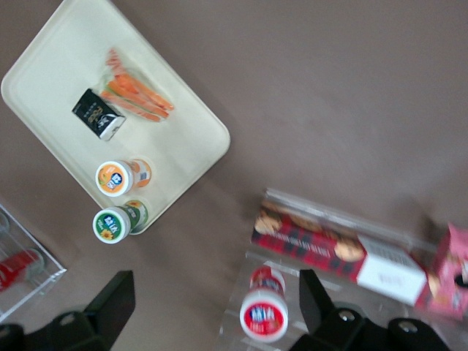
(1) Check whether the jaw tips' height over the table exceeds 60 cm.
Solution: No
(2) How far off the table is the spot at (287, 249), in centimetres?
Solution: 11.3
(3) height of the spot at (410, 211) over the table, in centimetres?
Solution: 0.0
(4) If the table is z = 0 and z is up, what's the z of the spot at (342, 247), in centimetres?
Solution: 11.3
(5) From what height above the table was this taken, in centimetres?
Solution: 47.0
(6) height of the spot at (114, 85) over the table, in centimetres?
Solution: 1.6
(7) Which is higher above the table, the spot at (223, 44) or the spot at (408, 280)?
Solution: spot at (408, 280)
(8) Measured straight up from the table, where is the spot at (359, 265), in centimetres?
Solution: 11.3
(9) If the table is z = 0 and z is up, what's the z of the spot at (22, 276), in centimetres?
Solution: 5.0
